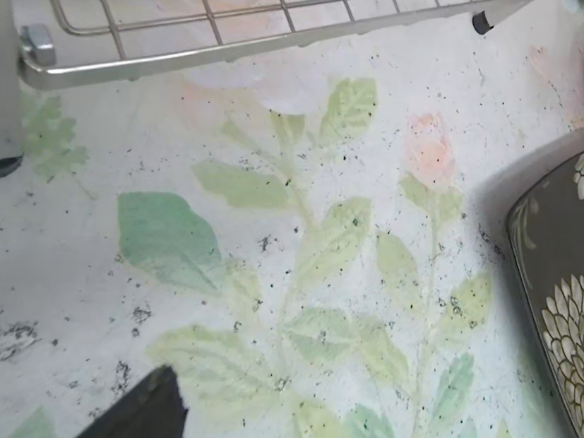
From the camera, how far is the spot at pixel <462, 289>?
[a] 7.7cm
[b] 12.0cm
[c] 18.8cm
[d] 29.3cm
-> d
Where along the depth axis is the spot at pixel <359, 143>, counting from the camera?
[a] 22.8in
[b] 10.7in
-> b
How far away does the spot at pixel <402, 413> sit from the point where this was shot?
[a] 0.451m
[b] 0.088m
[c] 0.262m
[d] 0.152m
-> c
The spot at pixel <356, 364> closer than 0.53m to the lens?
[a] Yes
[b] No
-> a
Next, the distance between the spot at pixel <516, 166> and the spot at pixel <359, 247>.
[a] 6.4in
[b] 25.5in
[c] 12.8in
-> a
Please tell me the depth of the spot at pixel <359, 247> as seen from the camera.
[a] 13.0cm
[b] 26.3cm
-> b
